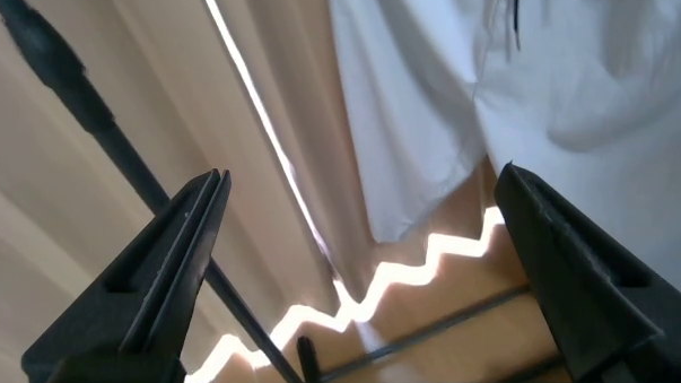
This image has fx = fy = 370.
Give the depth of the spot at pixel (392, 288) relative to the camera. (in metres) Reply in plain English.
It's roughly 0.914 metres from the lens.

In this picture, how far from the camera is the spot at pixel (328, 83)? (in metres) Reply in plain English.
The camera is 0.538 metres from the spot at pixel (328, 83).

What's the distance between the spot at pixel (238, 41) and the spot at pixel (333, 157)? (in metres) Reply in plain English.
approx 0.231 metres

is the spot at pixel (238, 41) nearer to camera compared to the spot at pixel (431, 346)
yes

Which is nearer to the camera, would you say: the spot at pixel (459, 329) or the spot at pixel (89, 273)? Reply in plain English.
The spot at pixel (89, 273) is nearer.

